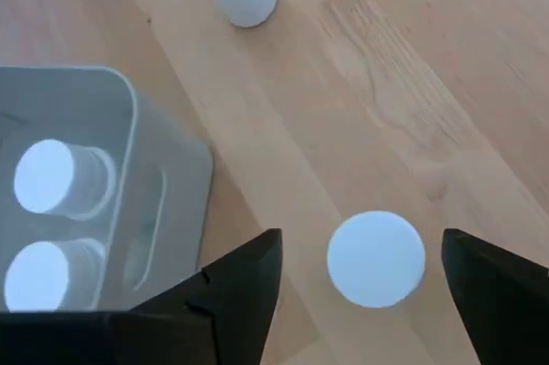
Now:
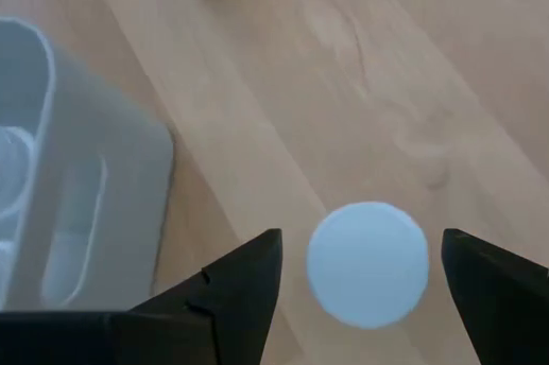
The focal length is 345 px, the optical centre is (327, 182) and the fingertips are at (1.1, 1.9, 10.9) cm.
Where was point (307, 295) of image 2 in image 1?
[327, 286]
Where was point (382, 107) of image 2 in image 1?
[390, 129]
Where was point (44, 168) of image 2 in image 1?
[129, 183]
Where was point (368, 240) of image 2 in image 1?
[377, 242]
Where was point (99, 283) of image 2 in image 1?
[159, 270]
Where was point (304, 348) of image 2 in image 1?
[321, 332]
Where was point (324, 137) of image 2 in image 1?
[340, 154]
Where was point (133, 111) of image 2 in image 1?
[185, 132]
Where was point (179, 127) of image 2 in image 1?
[216, 142]
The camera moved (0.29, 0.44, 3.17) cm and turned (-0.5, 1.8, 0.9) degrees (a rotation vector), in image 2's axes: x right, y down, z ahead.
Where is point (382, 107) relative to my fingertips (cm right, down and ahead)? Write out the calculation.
Same point in image 1: (390, 129)
Lens distortion: small
Without the rotation = (390, 129) rotated by (0.5, -1.8, -0.9) degrees = (378, 125)
Shift in y = 125 − 107 = 18 px
Pixels from centre = 125 − 182 = -57 px
Depth = (focal length × move down − pixels from centre × move ahead) ÷ shift = (345 × 0.44 − (-57) × 3.17) ÷ 18 = (151.8 − (-180.69)) ÷ 18 = 332.49 ÷ 18 = 18.5 cm
Right of the camera = (x − centre x) × depth ÷ focal length = (382 − 327) × 18.5 ÷ 345 = 2.9 cm
Down from the camera = (y − centre y) × depth ÷ focal length = (107 − 182) × 18.5 ÷ 345 = -4.0 cm
Offset = (right, down, depth) − fingertips = (2.9, -4.0, 18.5) − (1.1, 1.9, 10.9) = (1.8, -5.9, 7.6) cm
Between the fingers? no
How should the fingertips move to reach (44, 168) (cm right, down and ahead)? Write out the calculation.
Same point in image 1: (129, 183)
Lens distortion: small
Without the rotation = (129, 183) rotated by (0.5, -1.8, -0.9) degrees = (114, 183)
Shift in x = 114 − 44 = 70 px
Pixels from centre = 114 − 327 = -213 px
Depth = (focal length × move right − pixels from centre × move ahead) ÷ shift = (345 × 0.29 − (-213) × 3.17) ÷ 70 = (100.05 − (-675.21)) ÷ 70 = 775.26 ÷ 70 = 11.1 cm
Right of the camera = (x − centre x) × depth ÷ focal length = (44 − 327) × 11.1 ÷ 345 = -9.1 cm
Down from the camera = (y − centre y) × depth ÷ focal length = (168 − 182) × 11.1 ÷ 345 = -0.5 cm
Offset = (right, down, depth) − fingertips = (-9.1, -0.5, 11.1) − (1.1, 1.9, 10.9) = (-10.2, -2.4, 0.2) cm
Between the fingers? no
